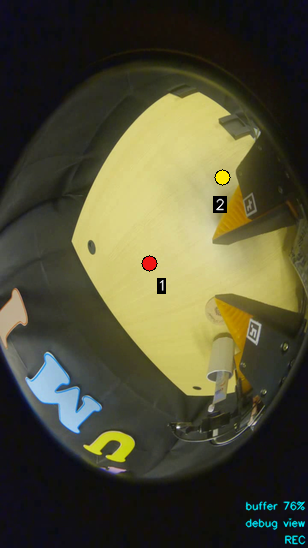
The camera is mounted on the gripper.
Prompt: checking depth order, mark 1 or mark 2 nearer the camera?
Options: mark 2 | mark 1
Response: mark 2

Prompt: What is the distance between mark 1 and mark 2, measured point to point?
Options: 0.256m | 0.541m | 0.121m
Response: 0.256m

